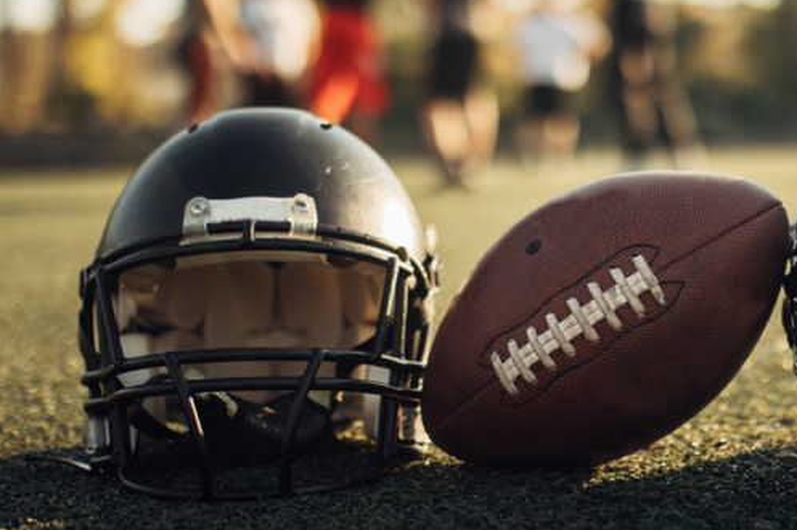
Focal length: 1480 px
Q: Tell me the distance between the camera and the football located at (604, 320).
A: 94.6 cm
Q: Which lies at the greater depth: the spot at (206, 301) or the spot at (691, 360)?
A: the spot at (206, 301)
Q: From the camera, how far is the black helmet shell located at (264, 174)?
A: 101.0 cm
Q: For this image, determine the depth of the spot at (614, 254).
A: 96.9 cm
Q: What's the spatial distance between the black helmet shell located at (264, 174) and the football located at (604, 320)?
A: 25.7 cm
Q: Find the depth of the spot at (651, 402).
A: 94.4 cm
